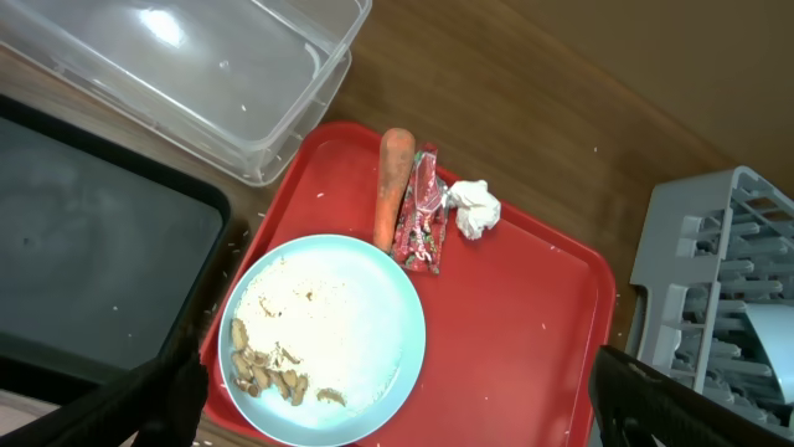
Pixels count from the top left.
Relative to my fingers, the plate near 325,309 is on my left.
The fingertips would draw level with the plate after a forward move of 9.1 in.
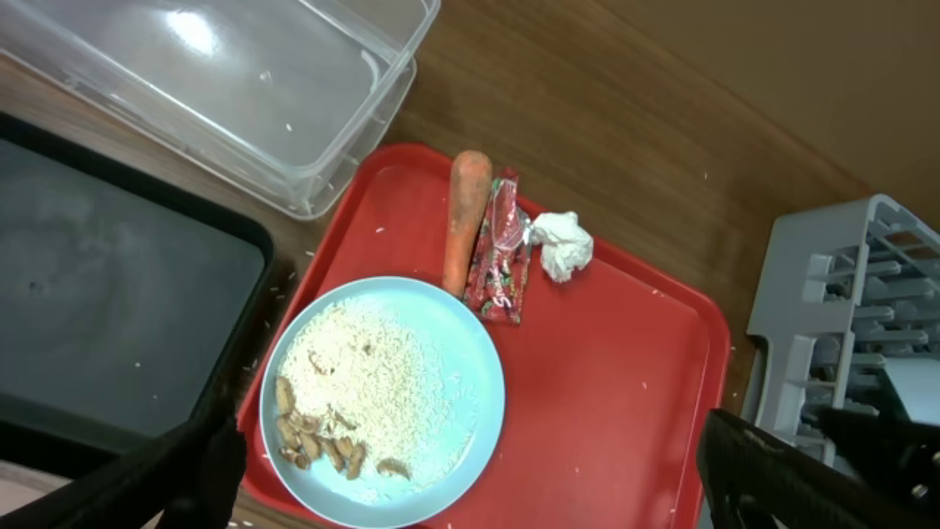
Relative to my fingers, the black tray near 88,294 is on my left.
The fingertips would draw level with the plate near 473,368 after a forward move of 9.7 in.
